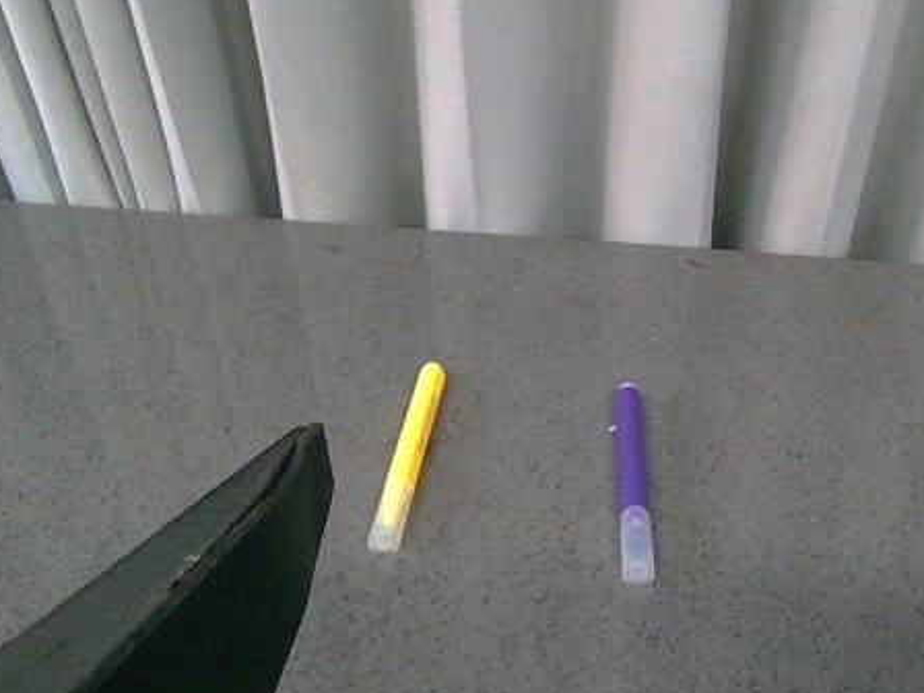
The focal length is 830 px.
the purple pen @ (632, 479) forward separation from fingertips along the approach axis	247 mm
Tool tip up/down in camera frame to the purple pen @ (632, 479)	down
